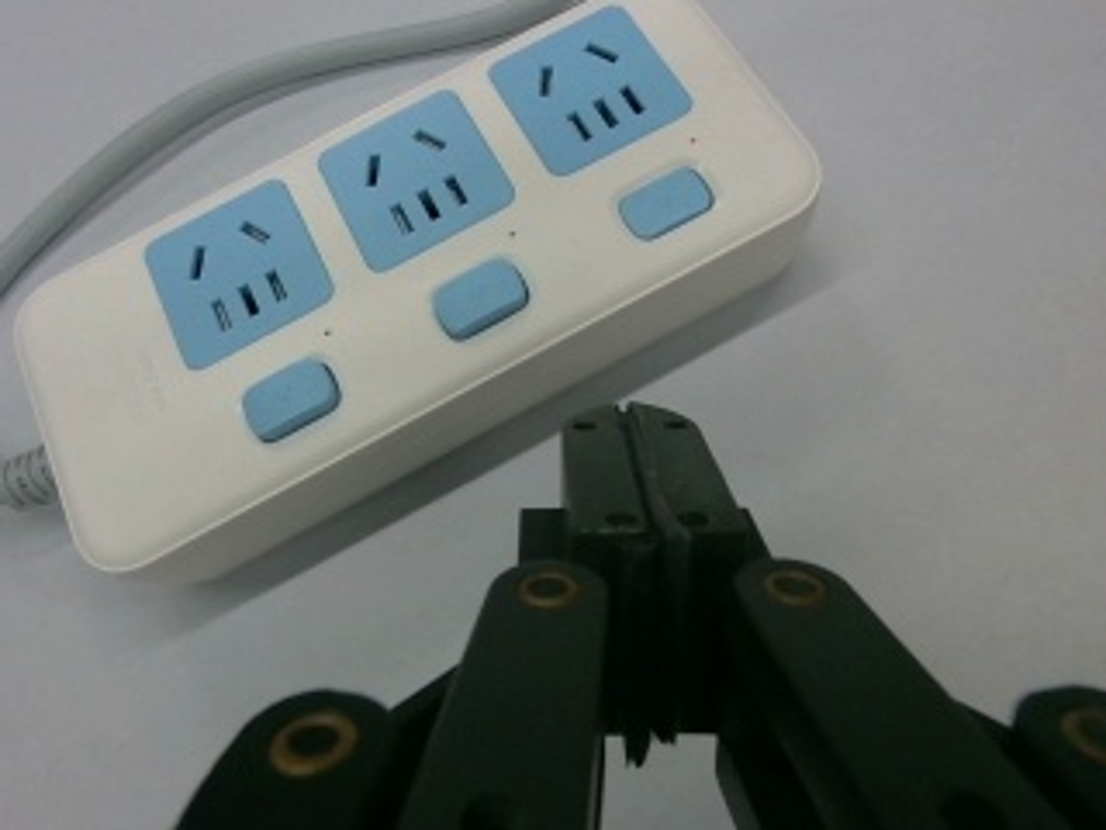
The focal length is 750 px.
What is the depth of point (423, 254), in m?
0.154
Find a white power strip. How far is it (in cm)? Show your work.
Pixel: (347, 312)
Edge pixels: (57, 469), (764, 90)
Size in the image = sqrt((764 - 57)^2 + (469 - 90)^2) = 802 px
Physical size: about 16.4 cm
Distance from the camera = focal length * physical size / size in the image = 750 * 16.4 / 802 = 15.3 cm
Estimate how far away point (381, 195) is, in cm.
15.9
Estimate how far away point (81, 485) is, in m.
0.147
